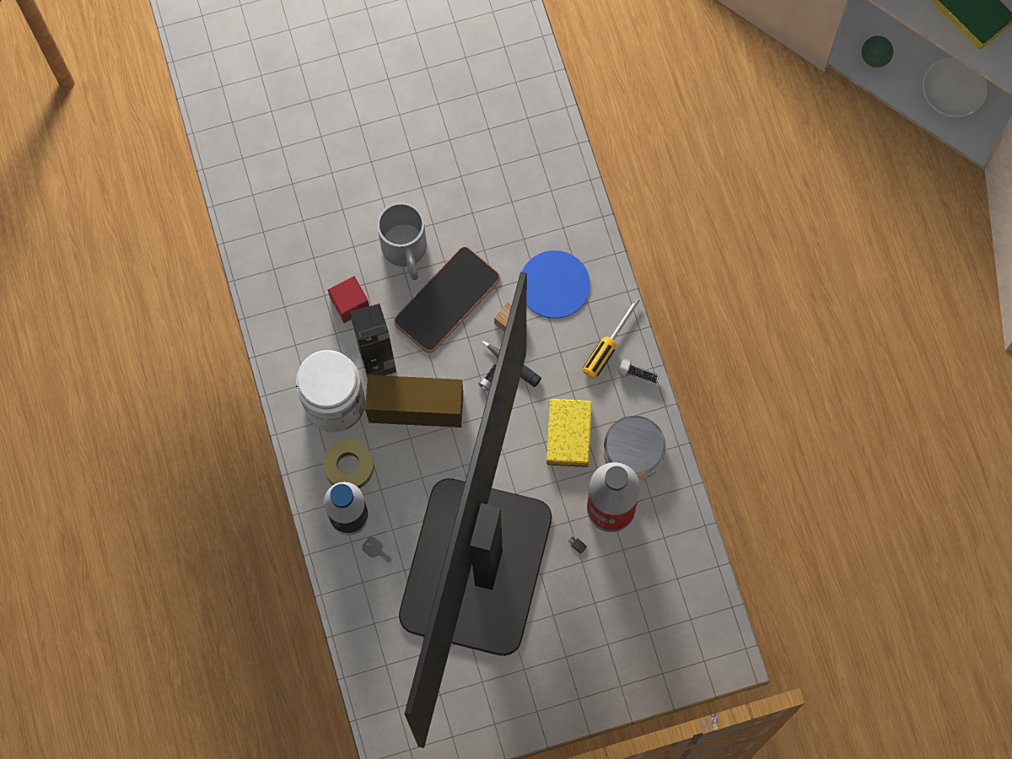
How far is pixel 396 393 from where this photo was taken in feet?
9.475

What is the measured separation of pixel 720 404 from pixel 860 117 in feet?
1.954

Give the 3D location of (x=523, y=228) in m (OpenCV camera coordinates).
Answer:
(0.025, -0.215, 3.029)

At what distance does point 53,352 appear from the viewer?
3708 millimetres

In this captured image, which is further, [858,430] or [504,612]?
[858,430]

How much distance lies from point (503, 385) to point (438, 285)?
461mm

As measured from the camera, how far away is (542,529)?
9.507ft

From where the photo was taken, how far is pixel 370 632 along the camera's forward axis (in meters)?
2.870

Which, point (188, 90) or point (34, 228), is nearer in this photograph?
point (188, 90)

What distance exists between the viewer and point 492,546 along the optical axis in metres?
2.644

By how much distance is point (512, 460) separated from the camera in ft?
9.630

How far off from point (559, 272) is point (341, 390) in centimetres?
38.0

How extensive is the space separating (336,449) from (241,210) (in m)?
0.386

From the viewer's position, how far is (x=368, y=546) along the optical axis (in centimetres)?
290.0

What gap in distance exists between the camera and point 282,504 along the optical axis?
11.907 feet

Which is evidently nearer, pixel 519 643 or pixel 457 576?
pixel 457 576

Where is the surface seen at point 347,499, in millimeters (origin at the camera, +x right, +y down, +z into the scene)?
(-208, 157, 2787)

